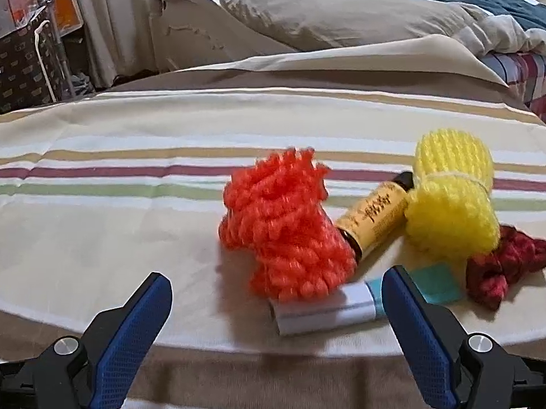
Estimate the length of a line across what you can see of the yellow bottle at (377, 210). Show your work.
True span ~ 2.3 cm
Edge pixels: (365, 197), (395, 229)
Span in pixels = sqrt((395 - 365)**2 + (229 - 197)**2) = 44 px
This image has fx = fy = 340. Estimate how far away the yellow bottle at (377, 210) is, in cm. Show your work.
Depth = focal length * true span / span in pixels = 340 * 2.3 / 44 = 17.8 cm
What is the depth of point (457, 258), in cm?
15.6
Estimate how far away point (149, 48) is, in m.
1.70
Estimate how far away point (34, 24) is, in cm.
80.0
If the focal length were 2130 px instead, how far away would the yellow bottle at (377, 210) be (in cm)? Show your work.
Depth = focal length * true span / span in pixels = 2130 * 2.3 / 44 = 111.3 cm
